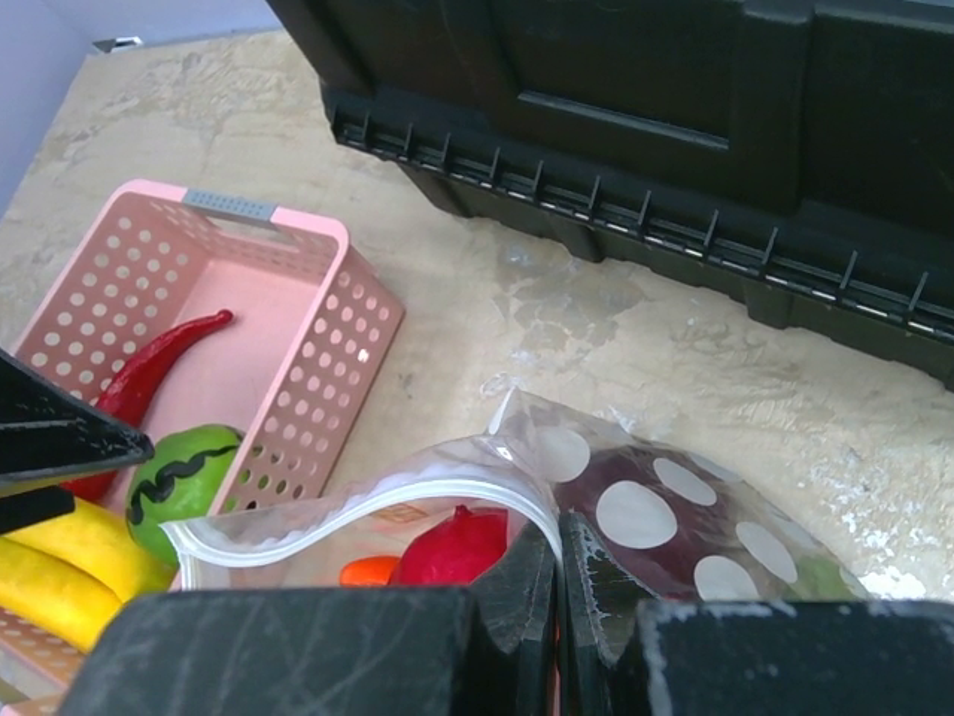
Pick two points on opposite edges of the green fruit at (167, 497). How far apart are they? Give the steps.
True size ≈ 6.9 cm
Edge pixels: (142, 544), (207, 425)
Size in pixels = √((207 - 142)² + (544 - 425)²) = 136 px
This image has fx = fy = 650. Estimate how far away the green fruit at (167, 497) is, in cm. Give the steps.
Depth = focal length × true size / size in pixels = 650 × 6.9 / 136 = 33.0 cm
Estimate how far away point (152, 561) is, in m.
0.388
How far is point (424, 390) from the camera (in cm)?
41.1
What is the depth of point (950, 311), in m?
0.231
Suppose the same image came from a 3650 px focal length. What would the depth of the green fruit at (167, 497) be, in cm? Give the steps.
Depth = focal length × true size / size in pixels = 3650 × 6.9 / 136 = 185.2 cm
